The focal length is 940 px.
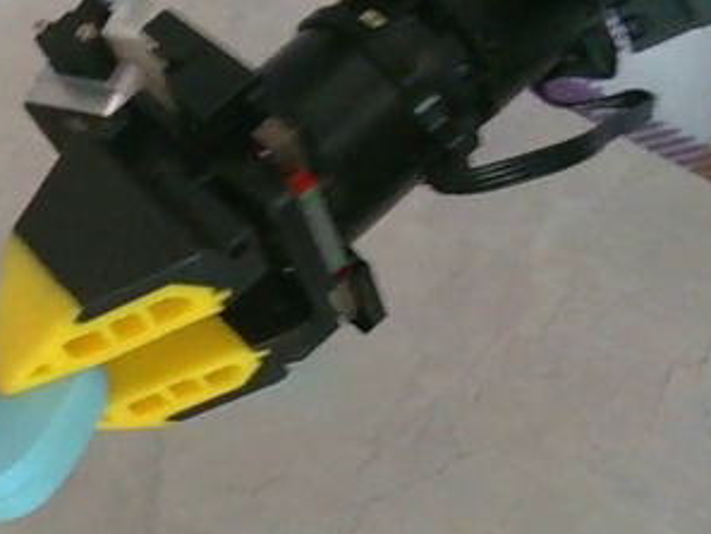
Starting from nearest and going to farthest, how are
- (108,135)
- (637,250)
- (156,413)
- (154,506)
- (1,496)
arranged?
(1,496) → (108,135) → (156,413) → (154,506) → (637,250)

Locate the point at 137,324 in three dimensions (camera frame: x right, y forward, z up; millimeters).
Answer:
(-56, 236, -15)

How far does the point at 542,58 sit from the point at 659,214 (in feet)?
1.326

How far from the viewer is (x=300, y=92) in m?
0.255

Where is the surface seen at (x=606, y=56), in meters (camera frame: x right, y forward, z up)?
(0.073, 0.295, 0.063)

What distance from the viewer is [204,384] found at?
269mm

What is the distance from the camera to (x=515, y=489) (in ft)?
1.470

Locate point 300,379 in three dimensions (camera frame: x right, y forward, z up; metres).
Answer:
(-0.028, 0.463, -0.055)

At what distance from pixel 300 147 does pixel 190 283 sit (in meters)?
0.043

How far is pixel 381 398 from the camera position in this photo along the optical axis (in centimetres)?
46.8

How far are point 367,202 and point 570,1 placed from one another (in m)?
0.081

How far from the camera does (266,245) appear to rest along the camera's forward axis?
0.242 metres

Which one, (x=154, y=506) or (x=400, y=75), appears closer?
(x=400, y=75)

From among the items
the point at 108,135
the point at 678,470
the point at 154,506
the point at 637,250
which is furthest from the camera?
the point at 637,250

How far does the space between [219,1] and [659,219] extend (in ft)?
1.207

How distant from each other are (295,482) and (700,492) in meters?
0.197

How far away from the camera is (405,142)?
0.260m

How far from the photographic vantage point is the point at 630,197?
66.3 centimetres

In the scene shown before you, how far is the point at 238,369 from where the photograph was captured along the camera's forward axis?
0.270 meters

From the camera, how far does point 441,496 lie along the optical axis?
0.433 metres

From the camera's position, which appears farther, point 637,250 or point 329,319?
point 637,250

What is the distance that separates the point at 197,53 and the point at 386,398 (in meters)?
0.265
